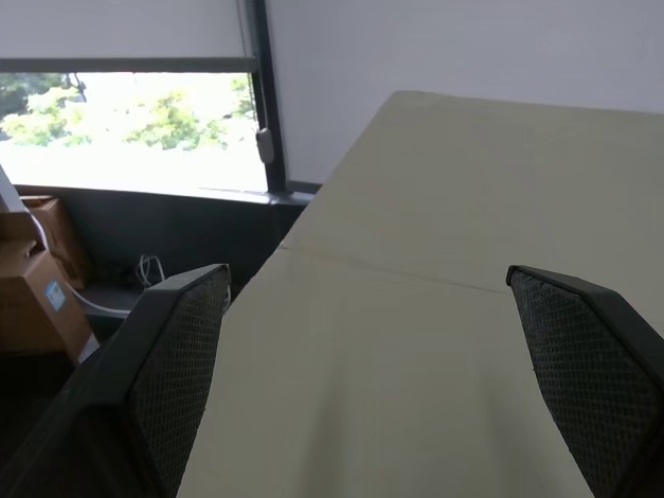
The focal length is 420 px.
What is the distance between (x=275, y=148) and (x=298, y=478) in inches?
40.59

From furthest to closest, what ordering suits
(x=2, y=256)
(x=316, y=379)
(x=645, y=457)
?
(x=2, y=256) > (x=316, y=379) > (x=645, y=457)

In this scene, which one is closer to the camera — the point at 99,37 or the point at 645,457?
the point at 645,457

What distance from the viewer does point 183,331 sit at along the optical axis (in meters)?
0.073

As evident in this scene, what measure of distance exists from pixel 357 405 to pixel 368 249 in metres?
0.141

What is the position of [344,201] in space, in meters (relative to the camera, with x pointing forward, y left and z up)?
(0.389, -0.012, 0.044)

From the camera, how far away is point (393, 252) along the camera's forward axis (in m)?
0.317

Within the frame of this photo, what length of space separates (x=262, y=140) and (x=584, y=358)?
1.085 meters

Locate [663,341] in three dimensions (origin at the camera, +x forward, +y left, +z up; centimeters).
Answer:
(6.5, -5.2, -1.5)

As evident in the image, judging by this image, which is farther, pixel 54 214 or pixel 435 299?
pixel 54 214

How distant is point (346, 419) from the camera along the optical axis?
20.0cm

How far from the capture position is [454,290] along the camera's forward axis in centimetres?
27.5

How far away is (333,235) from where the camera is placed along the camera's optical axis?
1.118 ft

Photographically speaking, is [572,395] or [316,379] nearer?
[572,395]

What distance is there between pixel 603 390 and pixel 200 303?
0.073 metres

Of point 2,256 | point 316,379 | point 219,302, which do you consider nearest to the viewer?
point 219,302

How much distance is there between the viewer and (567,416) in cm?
7.9

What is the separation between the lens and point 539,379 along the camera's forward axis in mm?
91

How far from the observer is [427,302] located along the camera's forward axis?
267 mm

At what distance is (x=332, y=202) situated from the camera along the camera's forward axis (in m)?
0.387

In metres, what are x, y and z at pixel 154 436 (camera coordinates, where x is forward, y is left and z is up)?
(0.062, 0.027, -0.028)

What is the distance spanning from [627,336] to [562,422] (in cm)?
2.5

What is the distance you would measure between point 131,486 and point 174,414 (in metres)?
0.011
